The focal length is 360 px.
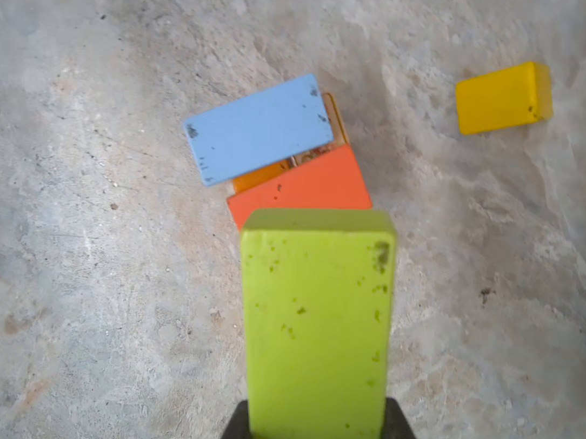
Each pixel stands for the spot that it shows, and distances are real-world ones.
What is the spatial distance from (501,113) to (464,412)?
184mm

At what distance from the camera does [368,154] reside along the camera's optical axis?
21.7 centimetres

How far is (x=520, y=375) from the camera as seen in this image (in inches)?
9.36

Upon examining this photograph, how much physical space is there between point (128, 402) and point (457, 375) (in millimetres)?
216

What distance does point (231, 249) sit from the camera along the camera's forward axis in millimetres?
228

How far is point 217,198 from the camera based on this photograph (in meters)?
0.223

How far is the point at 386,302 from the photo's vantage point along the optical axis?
6.9cm

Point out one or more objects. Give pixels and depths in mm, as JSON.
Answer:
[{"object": "blue brick", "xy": [259, 128], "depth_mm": 159}, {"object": "speckled green brick", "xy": [318, 324], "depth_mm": 72}, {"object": "orange brick", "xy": [300, 188], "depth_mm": 162}]

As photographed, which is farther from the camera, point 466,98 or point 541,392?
point 541,392

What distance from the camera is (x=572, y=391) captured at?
0.784ft

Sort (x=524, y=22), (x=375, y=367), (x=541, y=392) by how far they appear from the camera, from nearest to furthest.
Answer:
(x=375, y=367) → (x=524, y=22) → (x=541, y=392)

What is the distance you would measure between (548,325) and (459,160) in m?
0.122

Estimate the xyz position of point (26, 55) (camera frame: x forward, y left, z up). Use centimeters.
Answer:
(21.2, 14.7, 8.6)

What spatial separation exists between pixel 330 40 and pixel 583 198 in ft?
0.604

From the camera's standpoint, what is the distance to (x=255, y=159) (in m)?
0.161

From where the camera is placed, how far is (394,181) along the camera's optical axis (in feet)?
0.720

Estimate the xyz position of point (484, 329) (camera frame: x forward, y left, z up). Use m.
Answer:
(0.233, -0.127, -0.068)
